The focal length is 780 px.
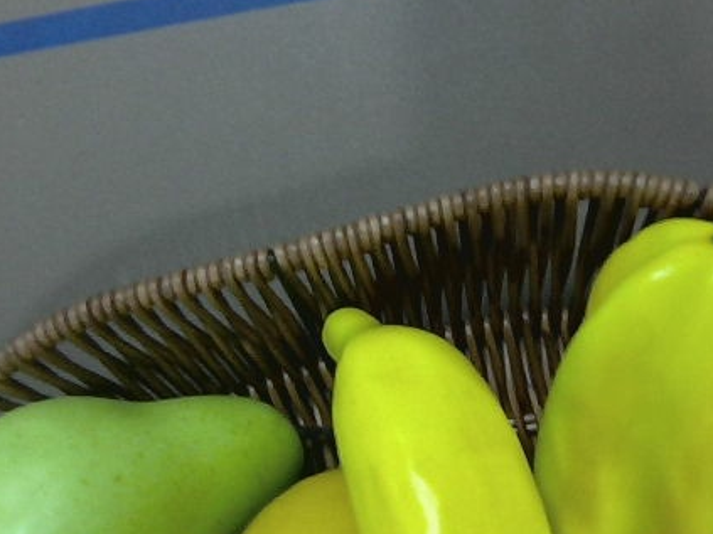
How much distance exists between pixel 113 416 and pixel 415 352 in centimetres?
7.9

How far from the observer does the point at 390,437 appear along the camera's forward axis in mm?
149

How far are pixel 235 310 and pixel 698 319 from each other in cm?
11.8

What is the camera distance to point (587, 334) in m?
0.17

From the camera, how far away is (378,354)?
0.17m

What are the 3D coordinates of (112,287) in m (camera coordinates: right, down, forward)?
(-0.076, 0.006, 0.250)

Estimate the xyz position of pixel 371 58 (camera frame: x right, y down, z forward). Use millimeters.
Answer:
(5, -63, 236)

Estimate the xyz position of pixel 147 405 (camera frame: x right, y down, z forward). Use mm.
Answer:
(-54, 36, 206)

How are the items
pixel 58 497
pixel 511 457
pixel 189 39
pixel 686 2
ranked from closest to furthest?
pixel 511 457, pixel 58 497, pixel 686 2, pixel 189 39

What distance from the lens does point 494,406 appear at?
0.513ft

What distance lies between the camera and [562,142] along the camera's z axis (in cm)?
22.9

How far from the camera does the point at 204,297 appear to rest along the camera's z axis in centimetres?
20.3

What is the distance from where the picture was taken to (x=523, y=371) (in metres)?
0.22

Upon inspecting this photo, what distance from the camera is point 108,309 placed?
202mm

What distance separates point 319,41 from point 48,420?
0.427 ft

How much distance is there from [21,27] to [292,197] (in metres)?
0.10

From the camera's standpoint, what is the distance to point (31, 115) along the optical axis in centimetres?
25.1

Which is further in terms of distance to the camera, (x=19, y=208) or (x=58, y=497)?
(x=19, y=208)

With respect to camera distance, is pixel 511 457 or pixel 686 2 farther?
pixel 686 2

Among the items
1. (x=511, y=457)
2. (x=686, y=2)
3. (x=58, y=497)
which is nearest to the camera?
(x=511, y=457)

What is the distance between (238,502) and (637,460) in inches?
3.84

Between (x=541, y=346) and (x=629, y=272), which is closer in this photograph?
(x=629, y=272)

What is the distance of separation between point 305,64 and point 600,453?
143 mm
